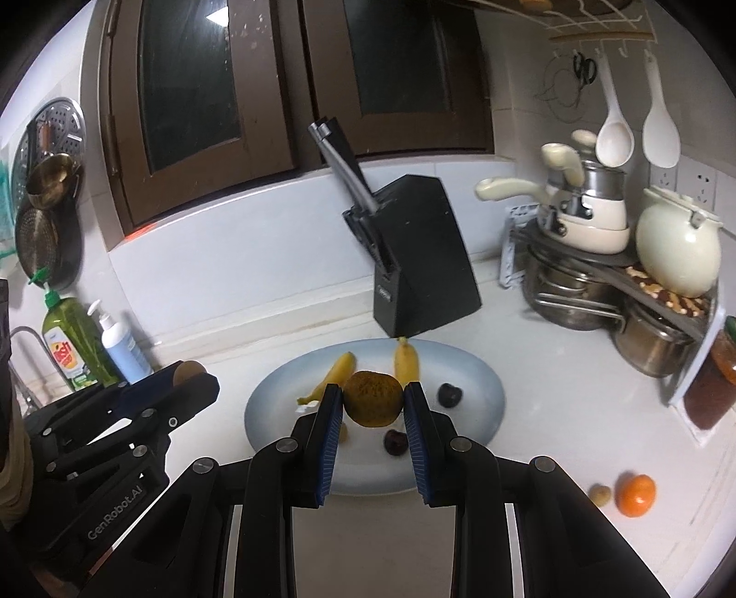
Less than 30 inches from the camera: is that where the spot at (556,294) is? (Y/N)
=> Y
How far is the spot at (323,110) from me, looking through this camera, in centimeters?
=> 38.0 centimeters
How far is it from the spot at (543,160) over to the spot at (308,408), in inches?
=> 24.3 inches
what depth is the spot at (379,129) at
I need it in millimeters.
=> 424 millimeters
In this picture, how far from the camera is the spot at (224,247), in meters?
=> 0.396 meters
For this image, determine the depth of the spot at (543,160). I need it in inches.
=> 17.2 inches
